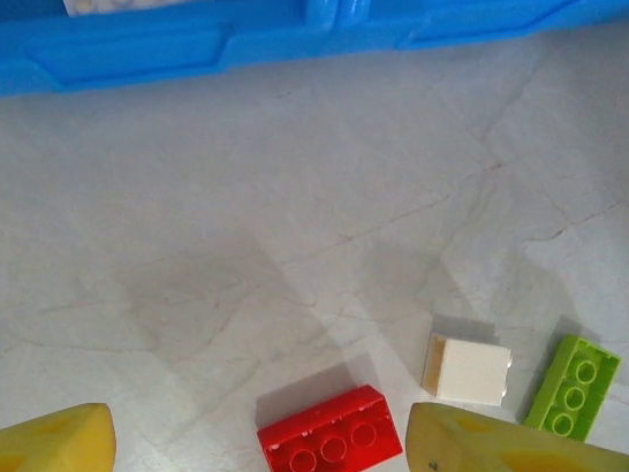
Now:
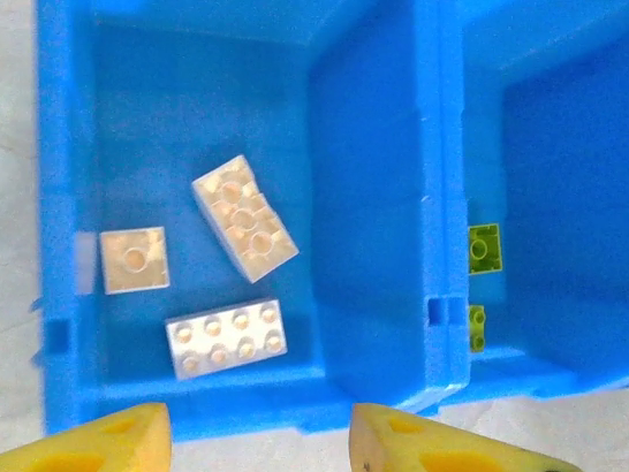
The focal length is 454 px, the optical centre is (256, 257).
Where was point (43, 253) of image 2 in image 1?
out of view
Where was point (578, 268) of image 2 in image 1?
out of view
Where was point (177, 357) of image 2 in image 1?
out of view
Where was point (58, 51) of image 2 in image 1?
out of view
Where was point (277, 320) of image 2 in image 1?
out of view
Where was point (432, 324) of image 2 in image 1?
out of view
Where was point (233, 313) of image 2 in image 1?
out of view
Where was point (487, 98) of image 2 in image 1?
out of view
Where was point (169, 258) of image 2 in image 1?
out of view
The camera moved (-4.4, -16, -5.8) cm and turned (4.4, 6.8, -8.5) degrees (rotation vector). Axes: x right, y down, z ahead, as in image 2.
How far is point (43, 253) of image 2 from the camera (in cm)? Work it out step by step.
In image 1: out of view, so can't triangulate
Depth by eye ≈ 14.5 cm
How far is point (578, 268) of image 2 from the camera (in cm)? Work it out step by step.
In image 1: out of view, so can't triangulate
Depth by eye ≈ 27.8 cm
